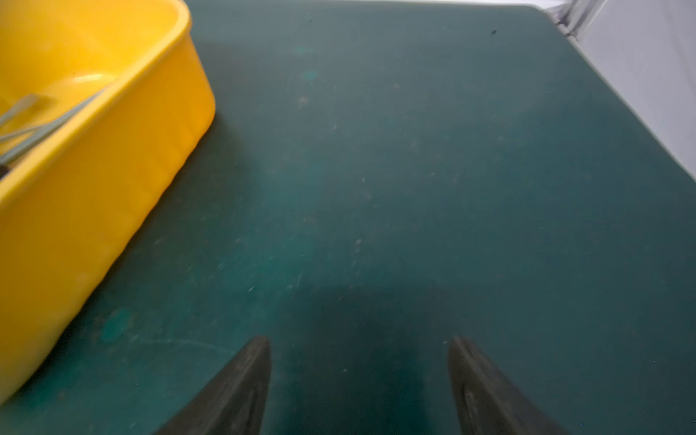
- the depth at the spot at (600, 242) (cm)? Just the number.
= 16.9
- what is distance of the spot at (632, 186) to the camera
Answer in cm. Just the number.
= 19.6
- What's the range from the camera to the spot at (257, 346) (cm)? Just the number.
= 9.7
- Say whether the spot at (148, 16) sits closer to the lens than the spot at (86, 265) does. Reply YES or NO.
= NO
- What distance separates the spot at (257, 346) from the spot at (452, 111) (cm)? Just the number.
= 23.9
